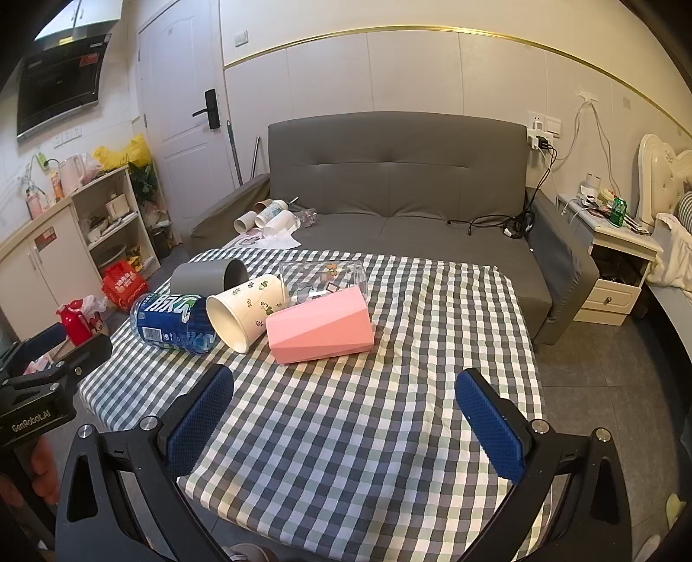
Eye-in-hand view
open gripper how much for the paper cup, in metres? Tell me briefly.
0.060 meters or so.
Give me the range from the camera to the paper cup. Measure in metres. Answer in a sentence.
I'd say 0.259 meters.
